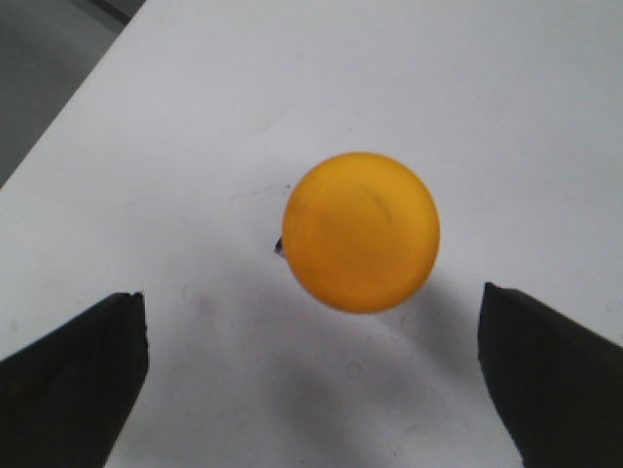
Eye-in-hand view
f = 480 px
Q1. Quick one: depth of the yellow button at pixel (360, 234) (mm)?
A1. about 113mm

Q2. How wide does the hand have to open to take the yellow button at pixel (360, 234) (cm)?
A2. about 3.8cm

